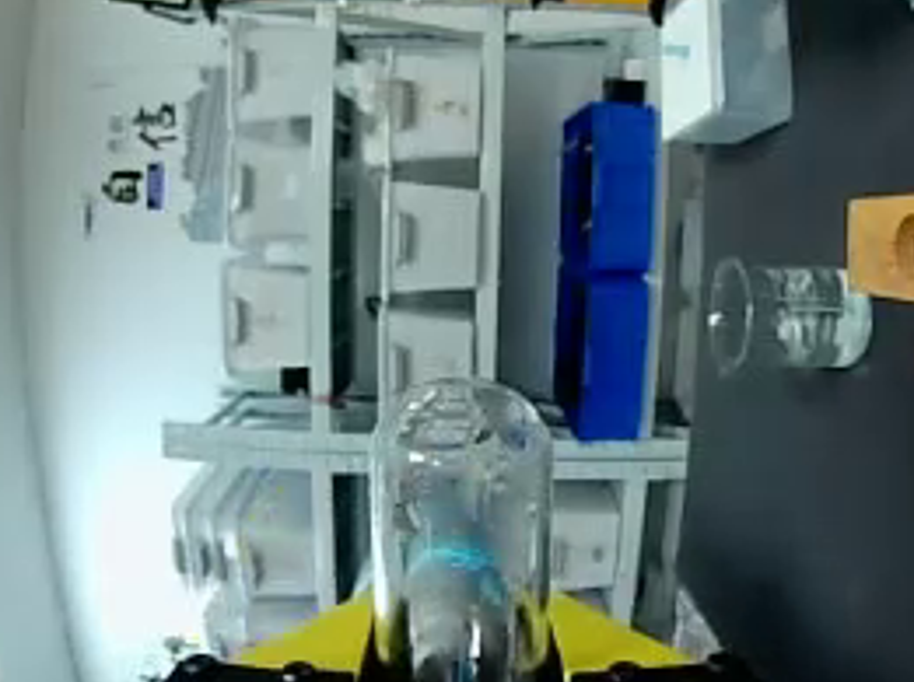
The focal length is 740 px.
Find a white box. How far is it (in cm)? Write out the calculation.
Position in the image: (432, 222)
Endpoints: (432, 187), (432, 288)
Span in the image = 288 - 187 = 101 px
Actual span: about 24.2 cm
Depth = focal length * actual span / span in the image = 740 * 24.2 / 101 = 177.3 cm
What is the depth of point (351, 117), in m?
2.118
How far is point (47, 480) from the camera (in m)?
2.499
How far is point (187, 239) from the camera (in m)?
2.359
